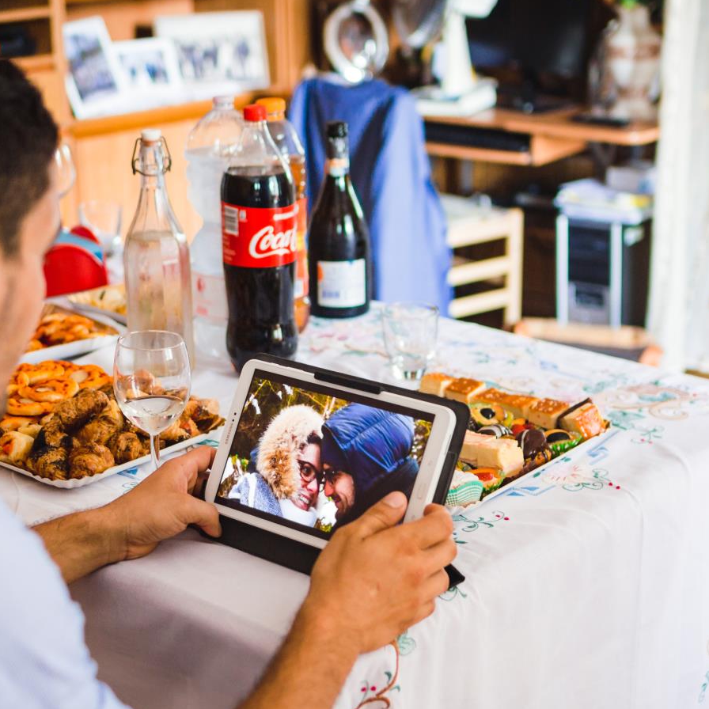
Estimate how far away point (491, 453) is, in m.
1.34
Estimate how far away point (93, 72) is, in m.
3.92
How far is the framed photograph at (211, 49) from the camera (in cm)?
419.5
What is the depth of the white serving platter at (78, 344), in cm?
178.4
